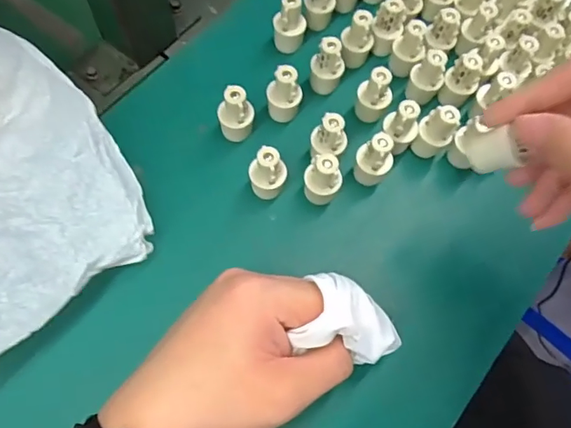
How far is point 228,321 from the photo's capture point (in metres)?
0.230

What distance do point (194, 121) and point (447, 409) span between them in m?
0.251

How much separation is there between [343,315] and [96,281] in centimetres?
15.2

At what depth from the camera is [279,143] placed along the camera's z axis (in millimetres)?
352

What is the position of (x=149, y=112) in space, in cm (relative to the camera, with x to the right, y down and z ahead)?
(-9.8, -7.3, 35.4)

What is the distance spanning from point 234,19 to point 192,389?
28.9 cm

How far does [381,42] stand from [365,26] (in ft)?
0.105

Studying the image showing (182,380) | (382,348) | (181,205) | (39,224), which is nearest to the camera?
(182,380)

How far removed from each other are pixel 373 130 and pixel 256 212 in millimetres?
105

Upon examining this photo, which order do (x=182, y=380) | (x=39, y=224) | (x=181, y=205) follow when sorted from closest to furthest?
1. (x=182, y=380)
2. (x=39, y=224)
3. (x=181, y=205)

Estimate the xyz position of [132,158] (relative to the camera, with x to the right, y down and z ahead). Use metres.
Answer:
(-0.105, -0.038, 0.340)

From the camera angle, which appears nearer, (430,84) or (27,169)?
(27,169)

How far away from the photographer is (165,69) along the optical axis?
36.7 cm

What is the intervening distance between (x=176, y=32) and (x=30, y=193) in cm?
16.9

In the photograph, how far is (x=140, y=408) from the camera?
9.00 inches

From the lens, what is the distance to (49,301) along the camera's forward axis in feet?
0.884

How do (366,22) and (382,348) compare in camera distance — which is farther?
(366,22)

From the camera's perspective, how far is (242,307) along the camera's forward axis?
23.0cm

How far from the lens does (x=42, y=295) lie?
26.9 centimetres

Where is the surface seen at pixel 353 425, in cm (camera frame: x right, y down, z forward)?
(3.9, 12.2, 28.4)

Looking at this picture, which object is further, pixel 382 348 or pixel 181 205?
pixel 181 205

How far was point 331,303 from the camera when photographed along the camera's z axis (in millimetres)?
237

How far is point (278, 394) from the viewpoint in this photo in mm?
227
